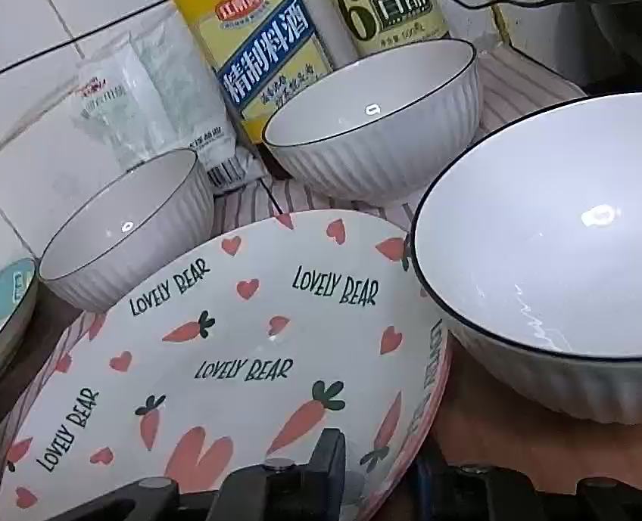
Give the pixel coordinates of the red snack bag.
I can't spot any red snack bag.
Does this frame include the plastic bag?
yep
